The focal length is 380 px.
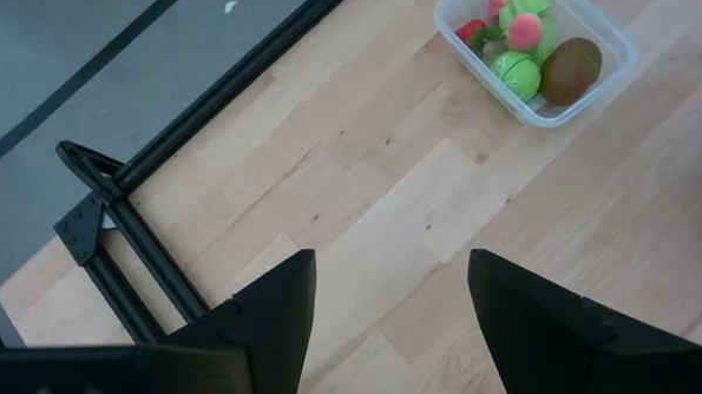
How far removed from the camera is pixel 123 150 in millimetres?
1441

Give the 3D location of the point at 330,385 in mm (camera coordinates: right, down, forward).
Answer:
(-19, 184, 369)

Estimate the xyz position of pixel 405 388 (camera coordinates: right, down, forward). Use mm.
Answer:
(52, 183, 359)

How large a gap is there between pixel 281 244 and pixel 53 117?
162.5 cm

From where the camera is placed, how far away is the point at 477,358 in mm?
354

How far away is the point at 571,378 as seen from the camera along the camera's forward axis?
0.06m

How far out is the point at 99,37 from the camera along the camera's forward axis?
1.58 metres

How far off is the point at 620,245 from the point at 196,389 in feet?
1.37

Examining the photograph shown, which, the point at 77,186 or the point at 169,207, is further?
the point at 77,186

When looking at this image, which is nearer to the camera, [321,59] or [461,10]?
[461,10]

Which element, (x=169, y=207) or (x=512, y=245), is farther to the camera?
(x=169, y=207)

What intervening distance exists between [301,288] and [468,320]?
319 mm

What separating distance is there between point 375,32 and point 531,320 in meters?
0.43

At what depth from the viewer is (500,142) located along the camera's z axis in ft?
1.29

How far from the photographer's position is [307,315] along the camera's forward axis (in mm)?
94

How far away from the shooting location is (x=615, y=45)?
13.86 inches

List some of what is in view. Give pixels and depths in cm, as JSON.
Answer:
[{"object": "brown kiwi", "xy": [571, 67], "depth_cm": 34.9}]

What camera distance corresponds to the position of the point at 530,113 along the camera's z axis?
1.129 feet
